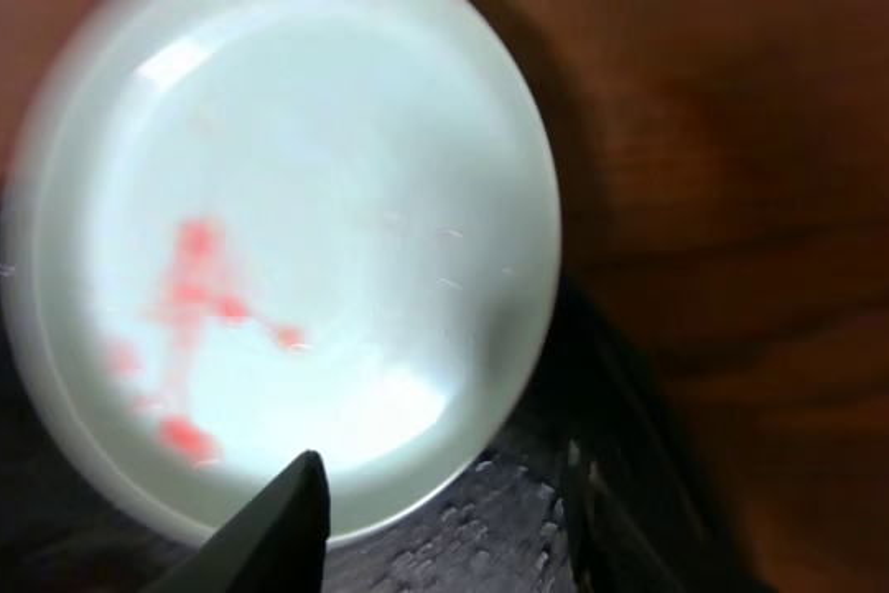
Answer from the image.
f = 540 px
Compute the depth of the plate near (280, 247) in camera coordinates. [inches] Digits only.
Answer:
6.8
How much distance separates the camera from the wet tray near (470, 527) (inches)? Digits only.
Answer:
6.0
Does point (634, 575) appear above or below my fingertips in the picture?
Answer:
below
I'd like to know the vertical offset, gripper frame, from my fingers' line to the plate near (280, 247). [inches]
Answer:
up: 0.5
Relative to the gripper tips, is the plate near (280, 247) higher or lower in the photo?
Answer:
higher
